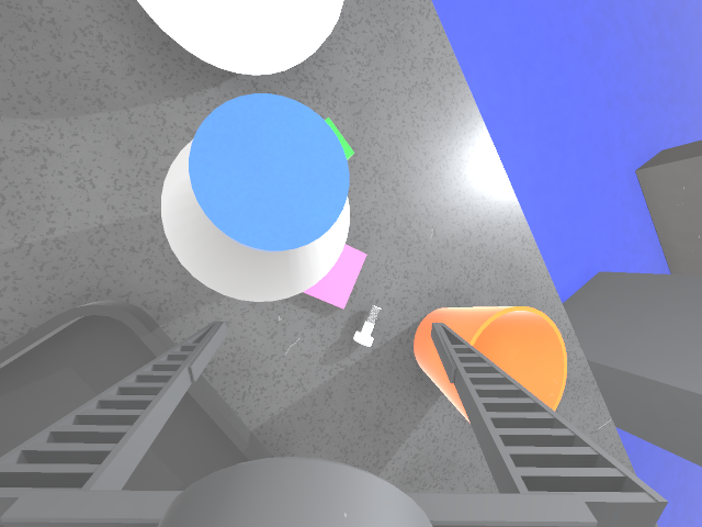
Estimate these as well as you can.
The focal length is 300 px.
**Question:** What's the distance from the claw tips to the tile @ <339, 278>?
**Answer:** roughly 0.10 m

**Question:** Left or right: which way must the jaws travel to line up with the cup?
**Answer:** Hmm, right.

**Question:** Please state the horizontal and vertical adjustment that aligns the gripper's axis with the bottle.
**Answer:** Slide 0.01 m to the left and 0.07 m up.

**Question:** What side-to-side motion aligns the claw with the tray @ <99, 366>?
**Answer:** 0.15 m to the left.

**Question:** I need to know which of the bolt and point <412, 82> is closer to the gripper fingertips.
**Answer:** the bolt

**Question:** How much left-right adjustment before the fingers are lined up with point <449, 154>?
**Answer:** Approximately 0.10 m to the right.

